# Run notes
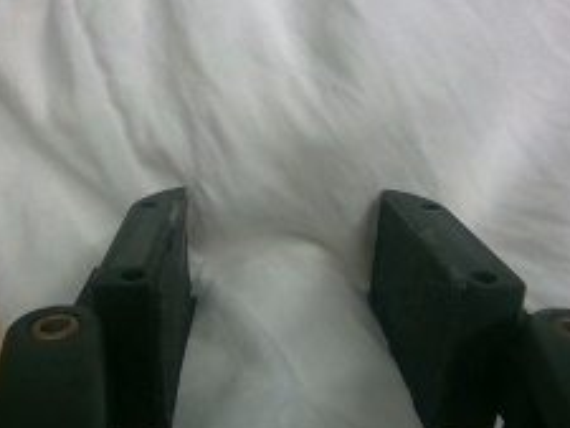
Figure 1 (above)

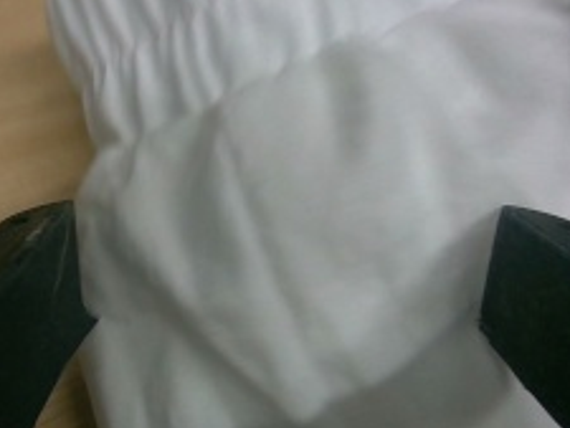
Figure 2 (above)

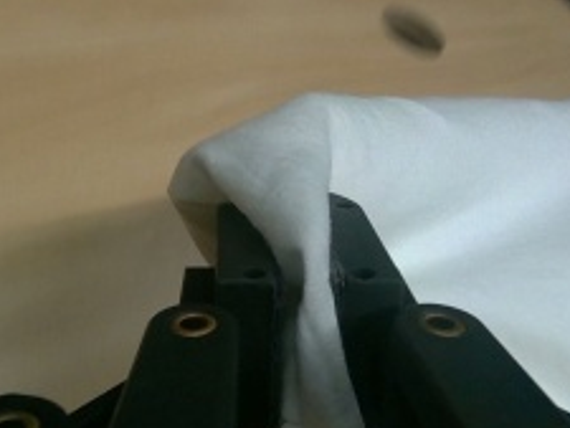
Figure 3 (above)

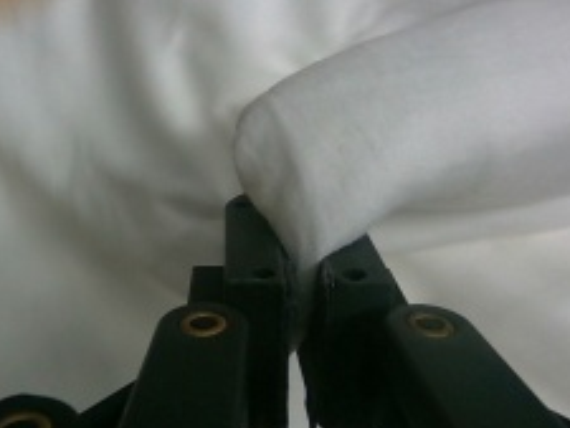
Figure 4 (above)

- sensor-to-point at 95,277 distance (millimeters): 139
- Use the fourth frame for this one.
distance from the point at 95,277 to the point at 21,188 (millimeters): 34
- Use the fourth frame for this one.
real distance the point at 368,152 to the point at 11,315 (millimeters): 89
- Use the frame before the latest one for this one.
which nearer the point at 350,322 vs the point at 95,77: point at 350,322
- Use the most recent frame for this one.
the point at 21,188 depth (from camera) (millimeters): 147
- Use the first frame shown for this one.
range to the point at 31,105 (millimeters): 109
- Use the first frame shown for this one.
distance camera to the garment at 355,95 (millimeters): 111
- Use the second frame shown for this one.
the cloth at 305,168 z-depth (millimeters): 100
